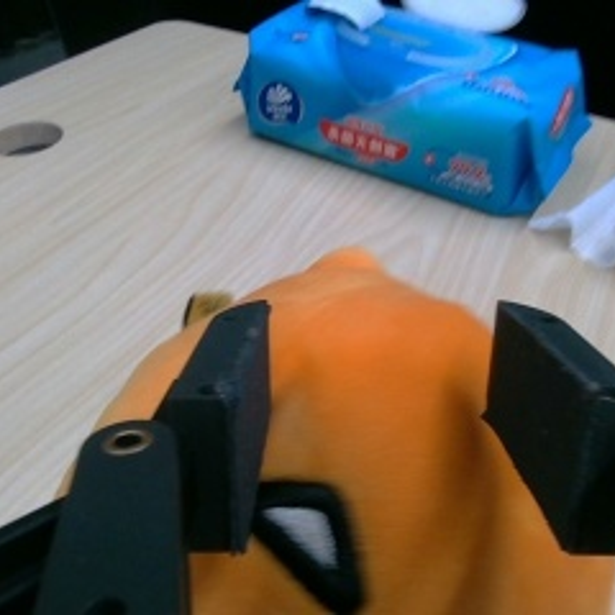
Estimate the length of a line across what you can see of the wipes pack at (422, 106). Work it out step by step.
Actual span ~ 21.2 cm
Edge pixels: (247, 64), (576, 143)
Apparent span = sqrt((576 - 247)**2 + (143 - 64)**2) = 338 px
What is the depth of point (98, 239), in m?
0.31
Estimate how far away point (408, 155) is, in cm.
33.1
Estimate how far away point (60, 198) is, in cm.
33.4
